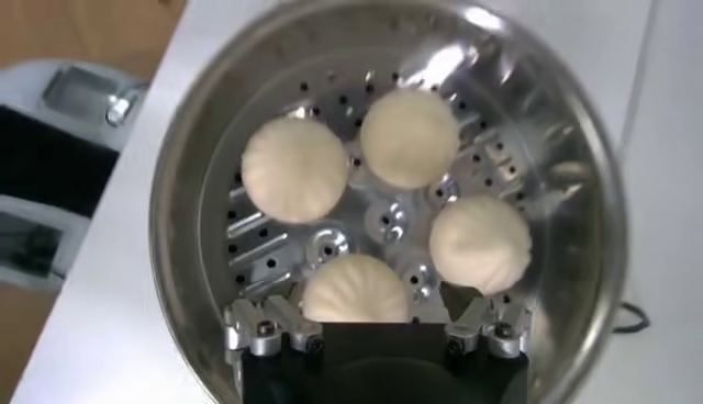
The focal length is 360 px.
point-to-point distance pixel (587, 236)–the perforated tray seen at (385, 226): 141 mm
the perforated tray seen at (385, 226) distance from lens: 288 mm
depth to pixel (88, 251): 385 mm
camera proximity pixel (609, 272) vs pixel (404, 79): pixel (609, 272)
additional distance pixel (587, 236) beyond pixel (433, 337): 86 mm
